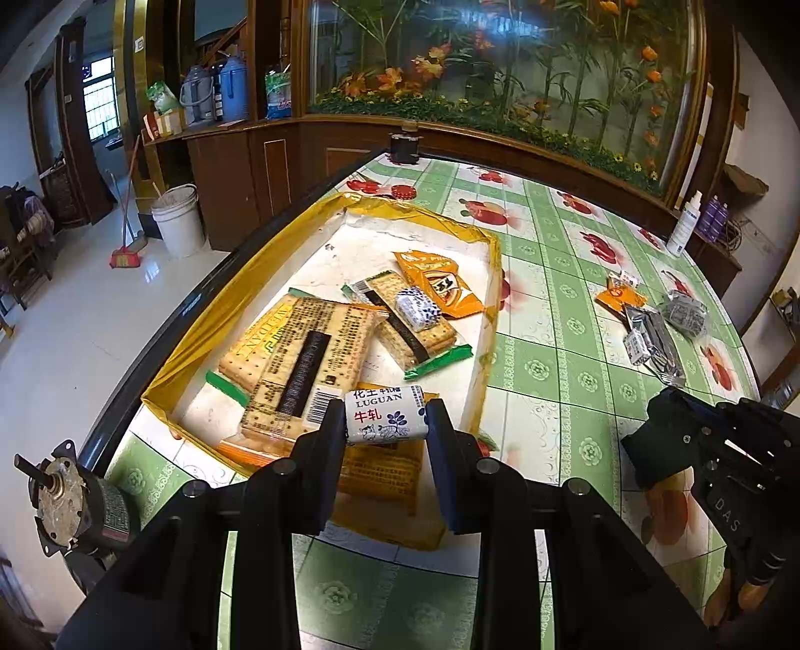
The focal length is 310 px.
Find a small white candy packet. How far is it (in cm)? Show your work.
Pixel: (388, 412)
Edge pixels: (346, 419), (425, 411)
Size in the image = sqrt((425 - 346)**2 + (419 - 411)**2) = 79 px
Physical size ~ 3.0 cm
Distance from the camera = focal length * physical size / size in the image = 310 * 3.0 / 79 = 11.8 cm
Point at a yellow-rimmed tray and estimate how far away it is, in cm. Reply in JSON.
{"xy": [200, 340], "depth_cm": 18.4}
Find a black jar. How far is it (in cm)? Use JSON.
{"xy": [405, 145], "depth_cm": 53.6}
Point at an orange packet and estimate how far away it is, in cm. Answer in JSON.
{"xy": [440, 287], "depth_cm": 26.6}
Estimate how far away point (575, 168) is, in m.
0.985
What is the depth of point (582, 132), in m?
0.929
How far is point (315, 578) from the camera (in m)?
0.122
